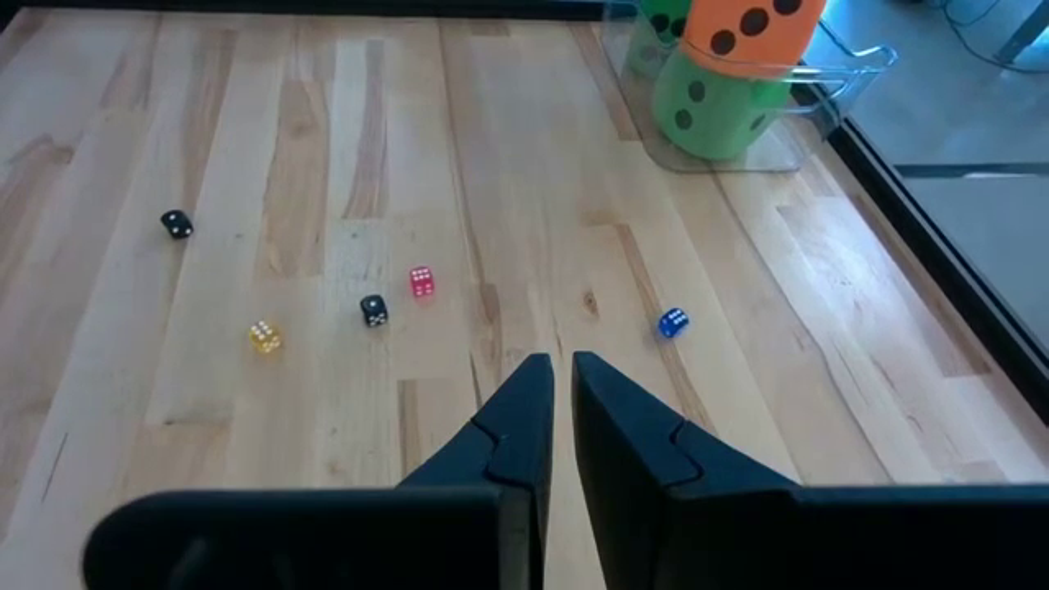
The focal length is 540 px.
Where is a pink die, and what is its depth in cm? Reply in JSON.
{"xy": [420, 277], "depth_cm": 34.4}
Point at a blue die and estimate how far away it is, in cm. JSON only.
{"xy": [676, 320], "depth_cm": 34.1}
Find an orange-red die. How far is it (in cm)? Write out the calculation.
Pixel: (748, 35)
Opposite edges: (682, 39), (810, 39)
Size in pixels = 810 - 682 = 128 px
Actual size ≈ 9.0 cm
Depth = focal length × actual size / size in pixels = 540 × 9.0 / 128 = 38.0 cm
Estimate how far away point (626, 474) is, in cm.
7.0
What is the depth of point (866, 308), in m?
0.381
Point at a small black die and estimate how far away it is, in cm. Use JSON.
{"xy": [176, 222], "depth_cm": 34.2}
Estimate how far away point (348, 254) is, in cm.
35.7
